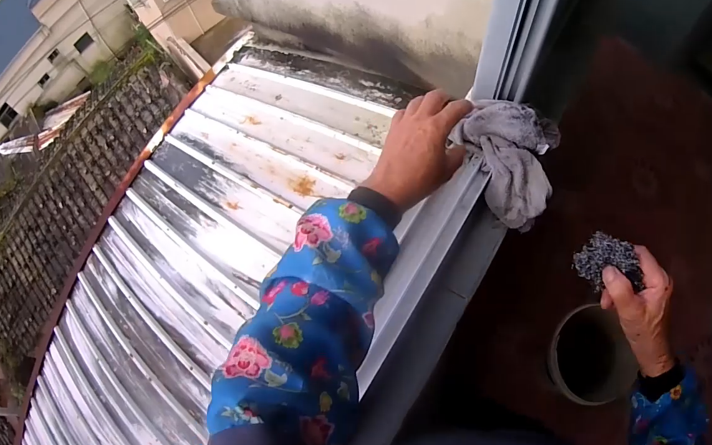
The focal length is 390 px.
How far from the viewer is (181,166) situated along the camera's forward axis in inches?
81.90

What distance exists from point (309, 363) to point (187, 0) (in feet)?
16.972

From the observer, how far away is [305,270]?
0.302 meters

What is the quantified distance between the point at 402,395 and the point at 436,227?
214mm

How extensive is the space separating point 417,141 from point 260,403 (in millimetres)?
267

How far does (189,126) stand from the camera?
218.6 cm

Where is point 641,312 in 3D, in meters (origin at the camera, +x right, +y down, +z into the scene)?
(0.265, 0.085, 0.283)

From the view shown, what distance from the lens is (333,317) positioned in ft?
0.976

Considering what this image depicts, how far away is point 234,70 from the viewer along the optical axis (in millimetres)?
2292

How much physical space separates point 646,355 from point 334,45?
6.287 feet

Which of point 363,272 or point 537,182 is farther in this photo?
point 537,182

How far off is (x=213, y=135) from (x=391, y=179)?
2.011m

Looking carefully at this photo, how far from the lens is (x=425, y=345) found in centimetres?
44.6

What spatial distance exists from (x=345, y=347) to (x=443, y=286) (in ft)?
0.620

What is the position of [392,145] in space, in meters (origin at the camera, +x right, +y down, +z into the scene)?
(0.035, -0.078, 0.383)

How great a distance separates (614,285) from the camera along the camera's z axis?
0.295m

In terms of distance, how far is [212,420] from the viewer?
23.3cm

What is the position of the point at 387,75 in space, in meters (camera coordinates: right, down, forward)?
(0.143, -0.763, 1.899)

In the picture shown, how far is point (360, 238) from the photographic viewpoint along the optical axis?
0.314 m

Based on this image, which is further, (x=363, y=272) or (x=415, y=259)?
(x=415, y=259)
